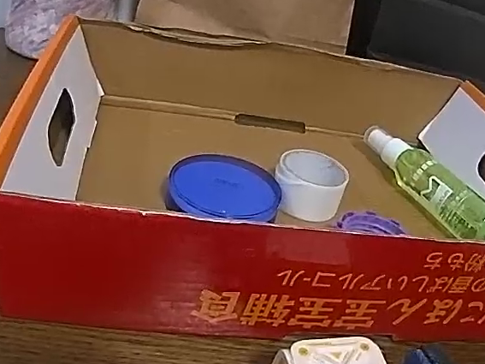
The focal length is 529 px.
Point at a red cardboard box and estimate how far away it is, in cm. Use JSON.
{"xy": [265, 282], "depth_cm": 20.4}
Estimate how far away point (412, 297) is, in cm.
21.4
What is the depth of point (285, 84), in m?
0.394
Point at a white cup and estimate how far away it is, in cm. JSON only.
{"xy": [312, 184], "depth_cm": 29.8}
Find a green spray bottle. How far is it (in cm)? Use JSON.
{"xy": [436, 184], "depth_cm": 32.1}
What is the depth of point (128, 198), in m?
0.303
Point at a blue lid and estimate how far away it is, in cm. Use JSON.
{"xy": [224, 186], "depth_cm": 29.9}
